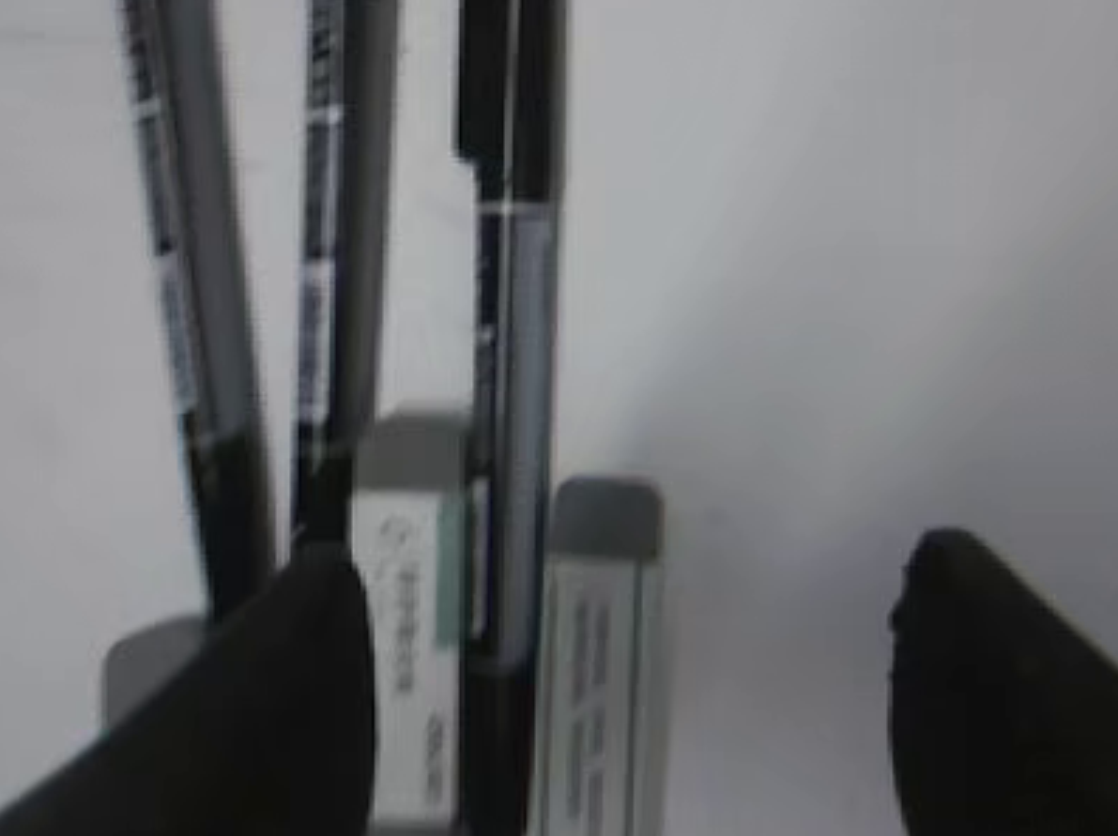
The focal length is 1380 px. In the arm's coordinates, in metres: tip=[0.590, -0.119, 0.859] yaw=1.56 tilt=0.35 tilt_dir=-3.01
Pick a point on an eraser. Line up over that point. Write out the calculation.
Eraser: pixel (598, 710)
Going straight down, the gripper lands at: (660, 499)
Error right in the picture ≈ -0.009 m
Error up in the picture ≈ -0.028 m
Picture right, in the arm's axes = (cos(yaw), sin(yaw)) = (cos(1.56), sin(1.56)) = (0.011, 1.000)
Picture up, in the arm's axes = (-sin(yaw), cos(yaw)) = (-1.000, 0.011)
Move = error right · picture right + error up · picture up = -0.009 · (0.011, 1.000) + (-0.028) · (-1.000, 0.011) = (0.028, -0.009) m
Target = tip + move = (0.590, -0.119) + (0.028, -0.009) = (0.618, -0.128) m
Length of the move = √(0.028² + (-0.009)²) = 0.029 m
Already lined up (within 0.02 m)? 0.029 ≥ 0.02, so no
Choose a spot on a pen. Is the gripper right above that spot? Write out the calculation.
Pen: pixel (505, 246)
Going straight down, the gripper lands at: (660, 499)
Error right in the picture ≈ -0.021 m
Error up in the picture ≈ 0.036 m
Picture right, in the arm's axes = (cos(yaw), sin(yaw)) = (cos(1.56), sin(1.56)) = (0.011, 1.000)
Picture up, in the arm's axes = (-sin(yaw), cos(yaw)) = (-1.000, 0.011)
Move = error right · picture right + error up · picture up = -0.021 · (0.011, 1.000) + 0.036 · (-1.000, 0.011) = (-0.036, -0.021) m
Target = tip + move = (0.590, -0.119) + (-0.036, -0.021) = (0.554, -0.140) m
Length of the move = √((-0.036)² + (-0.021)²) = 0.042 m
Lined up (within 0.02 m)? 0.042 ≥ 0.02, so no
